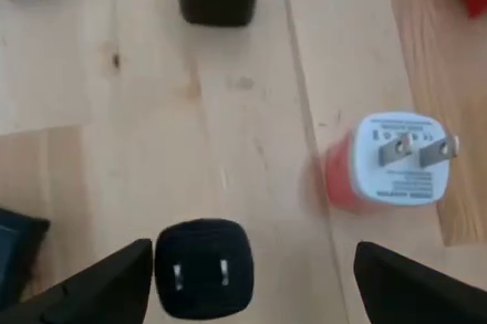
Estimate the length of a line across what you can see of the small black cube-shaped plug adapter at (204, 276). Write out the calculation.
Physical size ≈ 3.0 cm
Edges: (204, 219), (204, 320)
Apparent size = 320 - 219 = 101 px
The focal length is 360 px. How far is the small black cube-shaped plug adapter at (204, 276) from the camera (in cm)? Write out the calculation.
Distance = focal length × physical size / apparent size = 360 × 3.0 / 101 = 10.7 cm
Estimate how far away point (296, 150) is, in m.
0.147
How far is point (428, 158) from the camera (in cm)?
11.0
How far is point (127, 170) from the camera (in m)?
0.146
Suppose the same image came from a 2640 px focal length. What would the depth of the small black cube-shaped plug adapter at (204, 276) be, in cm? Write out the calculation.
Distance = focal length × physical size / apparent size = 2640 × 3.0 / 101 = 78.4 cm
